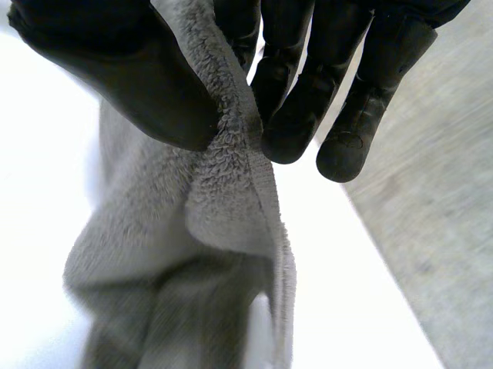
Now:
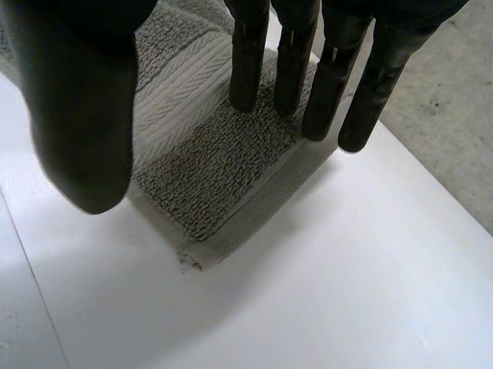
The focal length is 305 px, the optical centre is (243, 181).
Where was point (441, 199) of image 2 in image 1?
[417, 345]
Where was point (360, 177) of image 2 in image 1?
[354, 322]
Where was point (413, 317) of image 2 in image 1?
out of view
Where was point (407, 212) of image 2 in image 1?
[384, 357]
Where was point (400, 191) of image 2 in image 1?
[383, 336]
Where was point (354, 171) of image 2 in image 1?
[351, 317]
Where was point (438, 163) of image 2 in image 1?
[422, 312]
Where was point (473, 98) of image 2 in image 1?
[455, 274]
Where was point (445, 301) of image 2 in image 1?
out of view
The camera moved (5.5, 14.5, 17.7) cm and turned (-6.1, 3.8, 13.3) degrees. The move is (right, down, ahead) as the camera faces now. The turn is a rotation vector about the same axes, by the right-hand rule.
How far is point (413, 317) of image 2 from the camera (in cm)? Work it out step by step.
In image 1: out of view, so can't triangulate
Estimated depth ≈ 26.3 cm
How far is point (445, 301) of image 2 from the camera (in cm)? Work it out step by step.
In image 1: out of view, so can't triangulate
Estimated depth ≈ 29.6 cm
